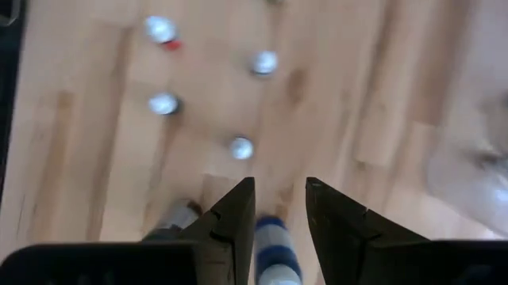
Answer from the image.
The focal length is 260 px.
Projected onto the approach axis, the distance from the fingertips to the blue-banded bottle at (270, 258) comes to 0.05m.
